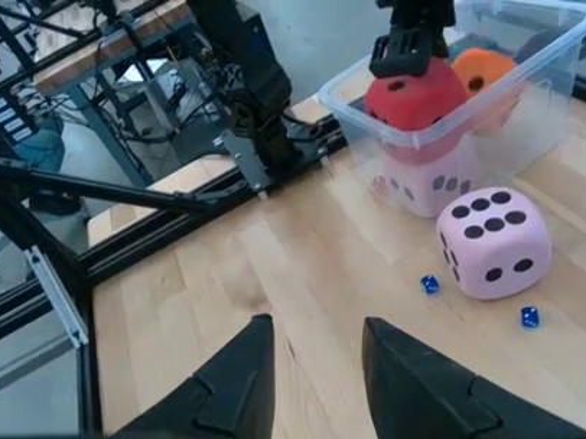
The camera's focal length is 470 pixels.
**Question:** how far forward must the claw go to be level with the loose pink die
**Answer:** 29.5 centimetres

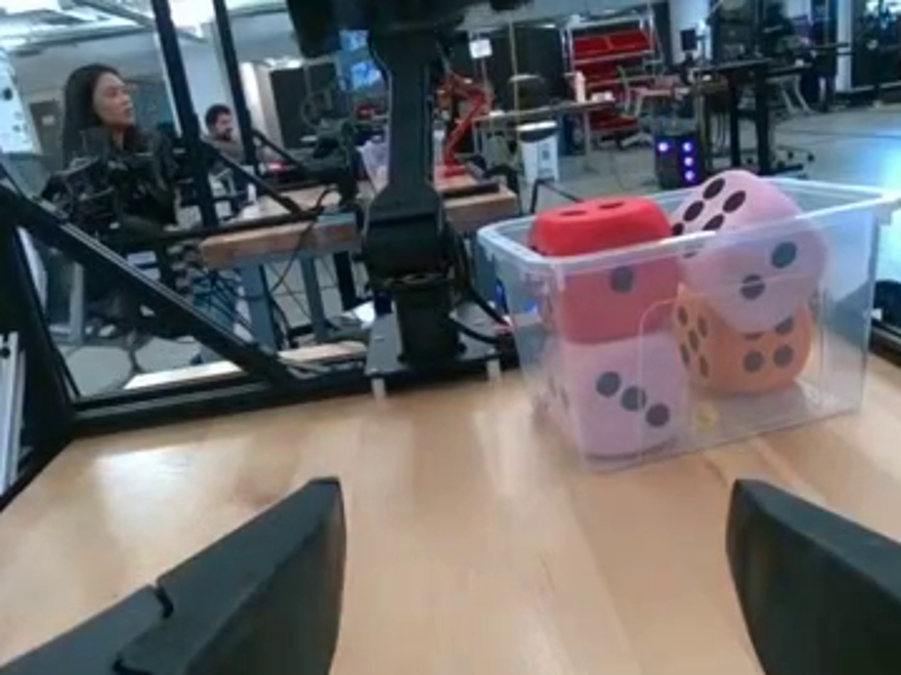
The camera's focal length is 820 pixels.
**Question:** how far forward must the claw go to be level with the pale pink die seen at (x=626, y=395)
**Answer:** 40.0 centimetres

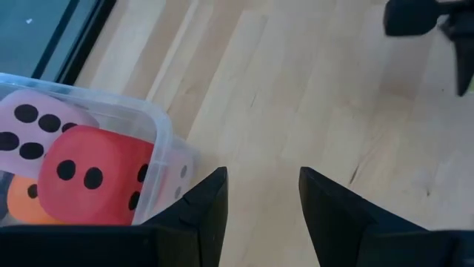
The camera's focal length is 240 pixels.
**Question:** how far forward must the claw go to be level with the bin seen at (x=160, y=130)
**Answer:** 9.8 centimetres

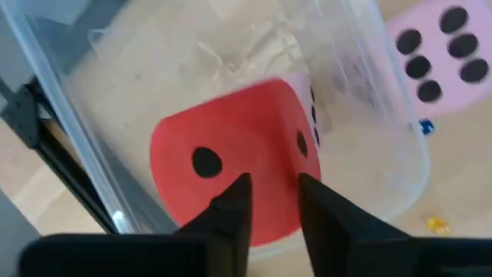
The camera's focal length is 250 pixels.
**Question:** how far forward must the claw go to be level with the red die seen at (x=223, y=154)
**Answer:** 0.9 centimetres

